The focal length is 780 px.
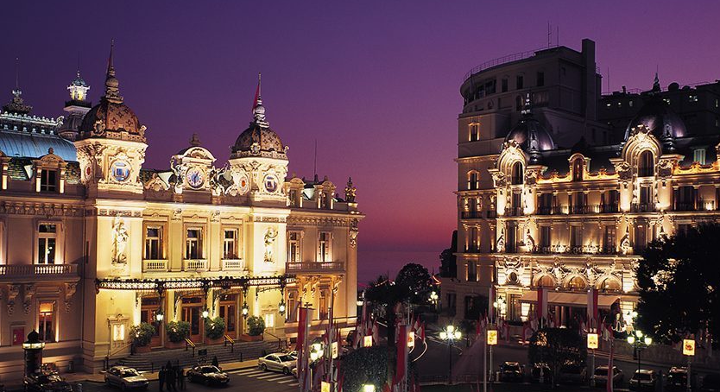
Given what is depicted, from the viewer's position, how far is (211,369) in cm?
4971

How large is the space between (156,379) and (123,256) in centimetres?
948

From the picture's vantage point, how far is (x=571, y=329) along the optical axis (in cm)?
5094

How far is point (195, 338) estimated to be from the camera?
195 ft

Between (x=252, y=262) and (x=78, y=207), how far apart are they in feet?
48.3

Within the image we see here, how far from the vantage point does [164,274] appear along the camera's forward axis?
192 feet

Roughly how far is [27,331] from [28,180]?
996cm

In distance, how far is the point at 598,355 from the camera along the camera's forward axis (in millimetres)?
61679

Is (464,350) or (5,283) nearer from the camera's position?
(5,283)

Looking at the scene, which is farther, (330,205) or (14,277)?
(330,205)

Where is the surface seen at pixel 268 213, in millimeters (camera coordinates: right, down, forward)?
(-7547, 1455, 64548)

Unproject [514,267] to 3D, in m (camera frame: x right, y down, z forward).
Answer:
(15.24, 7.05, 77.20)

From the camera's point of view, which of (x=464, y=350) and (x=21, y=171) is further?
(x=464, y=350)

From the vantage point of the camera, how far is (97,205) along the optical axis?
54.1 m

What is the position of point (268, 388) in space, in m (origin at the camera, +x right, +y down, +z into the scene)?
(-5.59, 11.86, 48.28)

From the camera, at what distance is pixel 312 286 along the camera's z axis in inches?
2735

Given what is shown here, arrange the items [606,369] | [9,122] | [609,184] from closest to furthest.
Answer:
[606,369] → [9,122] → [609,184]

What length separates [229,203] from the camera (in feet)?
206

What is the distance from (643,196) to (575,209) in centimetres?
683

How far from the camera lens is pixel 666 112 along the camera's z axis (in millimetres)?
69874

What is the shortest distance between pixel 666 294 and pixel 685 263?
2.34 m

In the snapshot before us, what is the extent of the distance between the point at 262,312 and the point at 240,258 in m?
4.65

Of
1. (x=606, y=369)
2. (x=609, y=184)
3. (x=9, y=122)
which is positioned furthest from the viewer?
(x=609, y=184)
